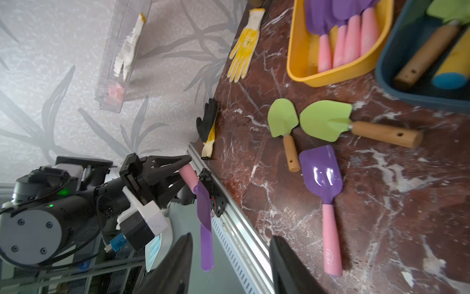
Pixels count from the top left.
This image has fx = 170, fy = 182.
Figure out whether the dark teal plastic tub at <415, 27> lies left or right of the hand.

Pretty sure it's right.

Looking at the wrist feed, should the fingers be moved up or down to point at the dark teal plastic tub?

Up, in the image.

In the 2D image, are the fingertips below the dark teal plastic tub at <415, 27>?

Yes.

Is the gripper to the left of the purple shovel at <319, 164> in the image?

Yes.

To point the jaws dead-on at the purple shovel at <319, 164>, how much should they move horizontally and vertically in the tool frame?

The gripper should go 17.2 cm right and 8.3 cm down.

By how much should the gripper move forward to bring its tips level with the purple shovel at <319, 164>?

21.3 cm in the pointing direction.

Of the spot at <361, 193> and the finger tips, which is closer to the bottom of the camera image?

The finger tips are nearer the bottom of the camera image than the spot at <361, 193>.

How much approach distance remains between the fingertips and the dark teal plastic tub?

That'd be 22.5 cm.

